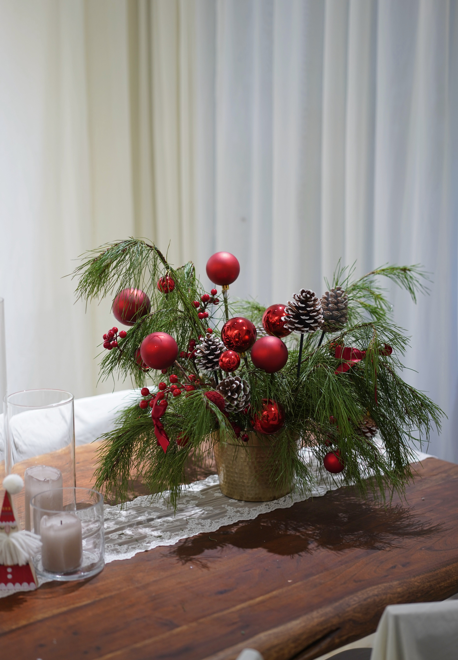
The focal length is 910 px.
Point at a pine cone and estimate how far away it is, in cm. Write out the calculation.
Position in the image: (334, 309)
Endpoints: (332, 331), (336, 286)
Size in pixels = √((336 − 332)² + (331 − 286)²) = 45 px
Real size ≈ 7.4 cm
Distance from the camera = focal length × real size / size in pixels = 910 × 7.4 / 45 = 149.6 cm
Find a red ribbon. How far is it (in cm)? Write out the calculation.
Position in the image: (159, 424)
Endpoints: (158, 392), (164, 453)
Size in pixels = √((164 − 158)² + (453 − 392)²) = 61 px
Real size ≈ 9.3 cm
Distance from the camera = focal length × real size / size in pixels = 910 × 9.3 / 61 = 138.7 cm
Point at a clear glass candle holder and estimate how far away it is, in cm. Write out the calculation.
Position in the image: (39, 445)
Endpoints: (28, 529), (41, 389)
Size in pixels = √((41 − 28)² + (529 − 389)²) = 141 px
Real size ≈ 20.8 cm
Distance from the camera = focal length × real size / size in pixels = 910 × 20.8 / 141 = 134.2 cm
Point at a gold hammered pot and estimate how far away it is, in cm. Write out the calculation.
Position in the image: (247, 468)
Endpoints: (217, 431), (269, 500)
Size in pixels = √((269 − 217)² + (500 − 431)²) = 86 px
Real size ≈ 14.1 cm
Distance from the camera = focal length × real size / size in pixels = 910 × 14.1 / 86 = 149.2 cm
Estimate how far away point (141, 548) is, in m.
1.361
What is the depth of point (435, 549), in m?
1.366
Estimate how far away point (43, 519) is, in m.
1.271
